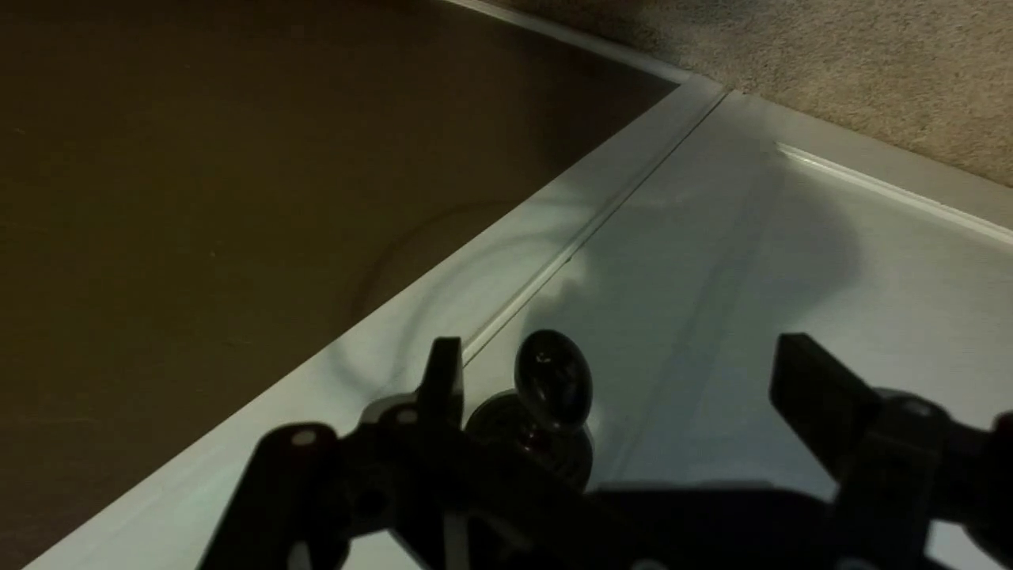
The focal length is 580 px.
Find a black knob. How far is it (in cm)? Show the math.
Position in the image: (550, 366)
Opposite edges: (553, 330), (553, 431)
Apparent size = 431 - 330 = 101 px
Real size ≈ 4.6 cm
Depth = focal length · real size / apparent size = 580 · 4.6 / 101 = 26.4 cm
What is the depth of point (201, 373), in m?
0.32
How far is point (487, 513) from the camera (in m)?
0.09
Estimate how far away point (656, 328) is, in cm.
42.4
